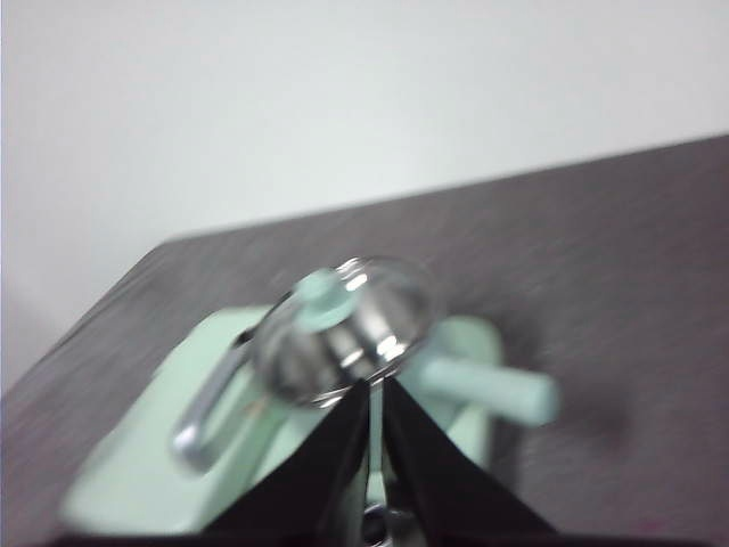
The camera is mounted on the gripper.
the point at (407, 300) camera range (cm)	38
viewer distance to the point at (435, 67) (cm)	72
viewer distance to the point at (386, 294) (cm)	40
